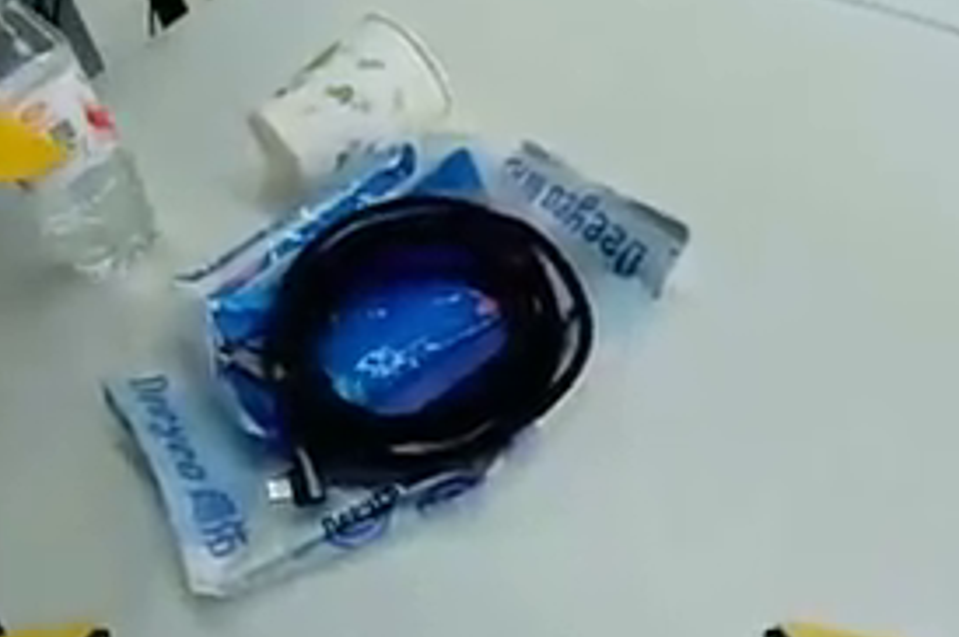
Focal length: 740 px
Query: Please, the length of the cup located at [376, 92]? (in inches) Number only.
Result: 3.6
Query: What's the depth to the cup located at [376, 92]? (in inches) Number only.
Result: 13.2
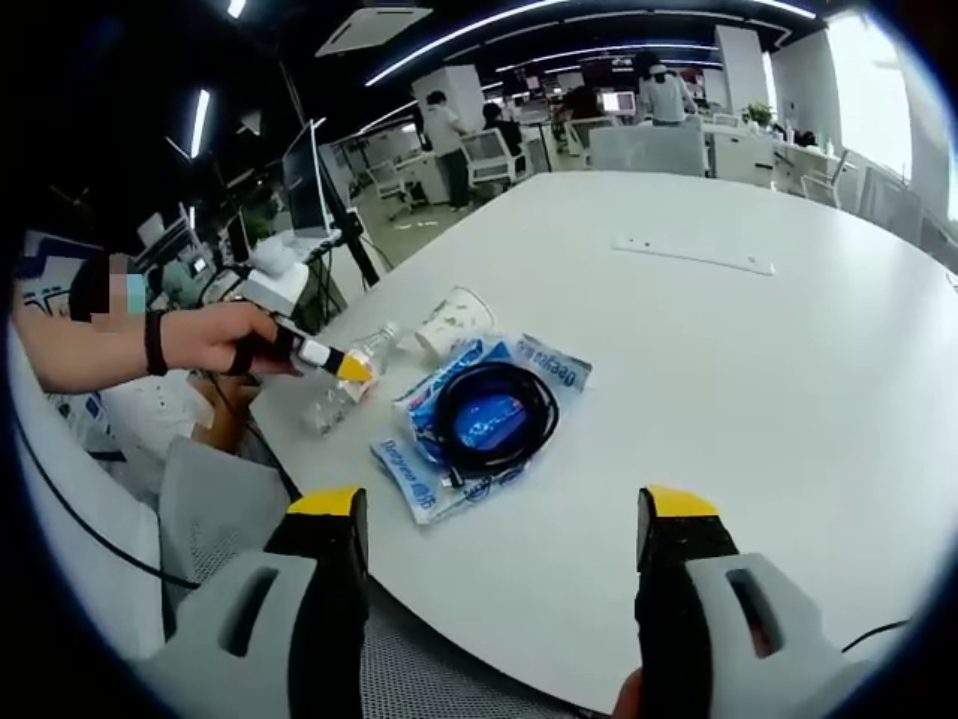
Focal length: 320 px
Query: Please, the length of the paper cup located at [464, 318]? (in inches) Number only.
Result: 3.5
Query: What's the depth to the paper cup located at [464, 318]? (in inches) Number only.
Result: 14.6
